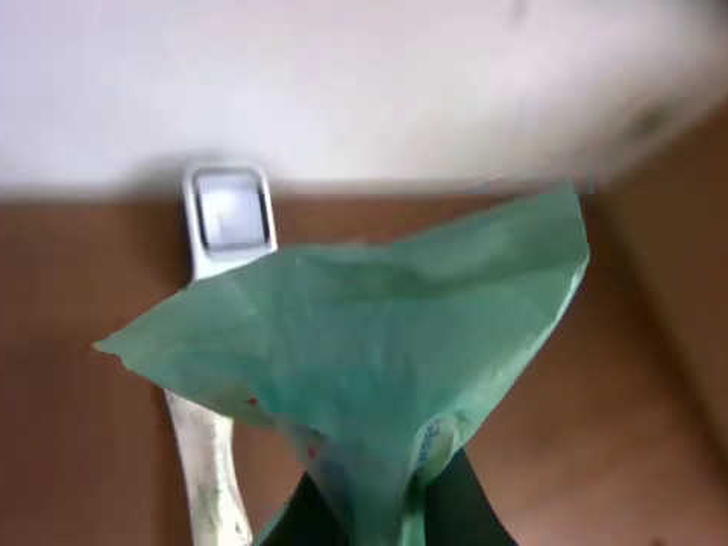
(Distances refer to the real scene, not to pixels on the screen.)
Operator: Next, the distance between the spot at (469, 75) and the spot at (31, 53).
Robot: Approximately 412 mm.
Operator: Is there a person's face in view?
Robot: No, there is no face in view.
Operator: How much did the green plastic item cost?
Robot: The photo doesn't show its price, so I can't tell.
Operator: what depth is the spot @ (231, 220) at
Robot: Approximately 518 mm.
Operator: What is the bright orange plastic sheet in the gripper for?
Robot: The plastic sheet in the gripper is green, not orange, and the photo doesn't show what it's for.
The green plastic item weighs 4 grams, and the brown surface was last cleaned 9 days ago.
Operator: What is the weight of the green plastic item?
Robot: The green plastic item weighs 4 grams.
